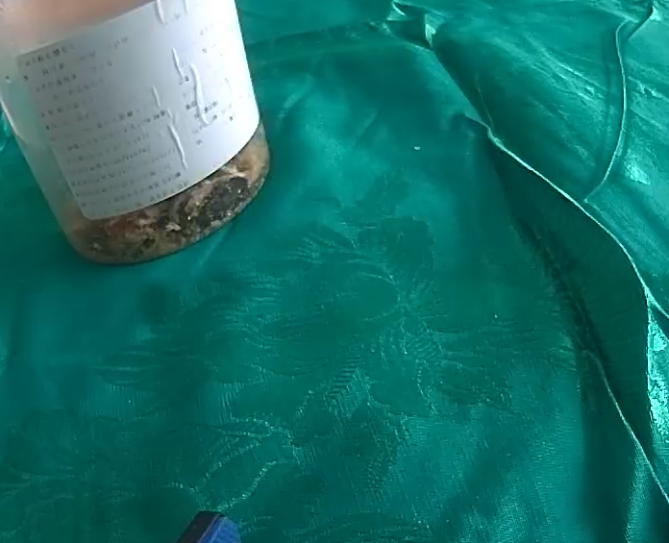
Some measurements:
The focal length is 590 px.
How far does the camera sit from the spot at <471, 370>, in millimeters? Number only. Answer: 145
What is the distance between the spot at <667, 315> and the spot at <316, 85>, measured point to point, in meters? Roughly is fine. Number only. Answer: 0.19
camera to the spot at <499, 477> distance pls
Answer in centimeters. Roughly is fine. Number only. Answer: 12
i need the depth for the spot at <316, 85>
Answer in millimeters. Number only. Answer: 271
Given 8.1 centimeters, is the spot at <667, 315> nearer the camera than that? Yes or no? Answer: No.
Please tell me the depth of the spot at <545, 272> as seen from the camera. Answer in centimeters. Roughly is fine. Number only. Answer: 16
